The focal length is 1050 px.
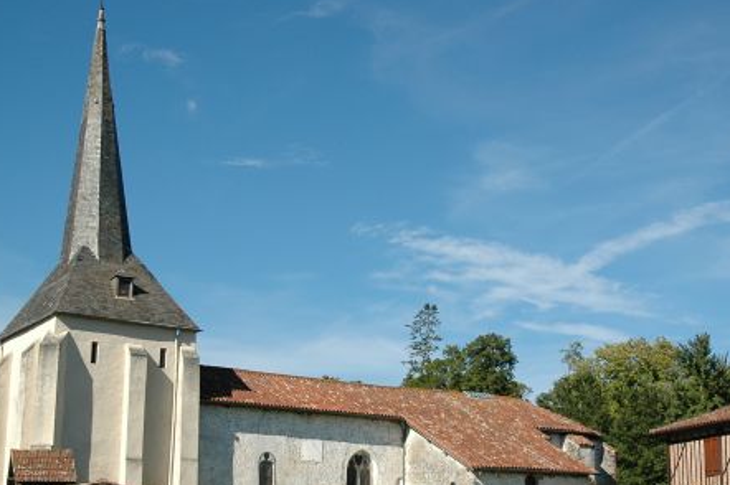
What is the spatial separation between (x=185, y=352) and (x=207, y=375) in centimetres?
269

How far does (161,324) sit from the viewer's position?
140ft

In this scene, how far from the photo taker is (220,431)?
4273 cm

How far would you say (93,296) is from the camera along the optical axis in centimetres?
4197

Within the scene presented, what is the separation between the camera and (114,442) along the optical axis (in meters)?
40.2

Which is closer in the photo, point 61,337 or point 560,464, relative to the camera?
point 61,337

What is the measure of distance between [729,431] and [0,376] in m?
30.1

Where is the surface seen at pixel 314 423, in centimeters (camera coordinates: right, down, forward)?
(-218, 783, 4531)

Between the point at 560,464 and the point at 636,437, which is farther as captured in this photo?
the point at 636,437

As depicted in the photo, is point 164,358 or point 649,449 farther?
point 649,449

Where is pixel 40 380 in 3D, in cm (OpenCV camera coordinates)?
(-1201, 512, 3913)

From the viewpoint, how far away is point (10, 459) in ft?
122

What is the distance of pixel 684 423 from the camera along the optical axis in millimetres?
44275

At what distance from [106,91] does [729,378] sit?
35727mm

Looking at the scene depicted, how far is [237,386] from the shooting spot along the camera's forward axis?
4468 centimetres

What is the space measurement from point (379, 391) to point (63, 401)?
1587 cm

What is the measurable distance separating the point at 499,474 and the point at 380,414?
5936mm

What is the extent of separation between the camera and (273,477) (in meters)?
43.3

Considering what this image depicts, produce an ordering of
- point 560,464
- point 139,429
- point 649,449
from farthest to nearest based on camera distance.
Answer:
point 649,449 → point 560,464 → point 139,429

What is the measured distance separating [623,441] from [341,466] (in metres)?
20.8

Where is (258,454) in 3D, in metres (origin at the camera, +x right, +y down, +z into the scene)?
(-4.41, 8.78, 43.29)

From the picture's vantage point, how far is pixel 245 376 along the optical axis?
151ft

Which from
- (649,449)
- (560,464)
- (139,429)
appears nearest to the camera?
(139,429)
